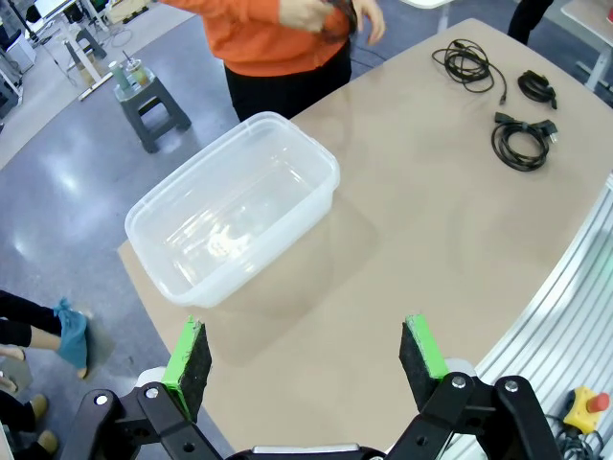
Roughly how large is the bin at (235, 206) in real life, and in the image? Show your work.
Physical size ≈ 33.3 cm
Opposite edges: (148, 275), (316, 142)
Size in pixels = √((316 - 148)² + (275 - 142)²) = 214 px
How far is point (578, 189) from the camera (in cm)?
56.4
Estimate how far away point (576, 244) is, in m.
0.652
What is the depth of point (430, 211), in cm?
59.0
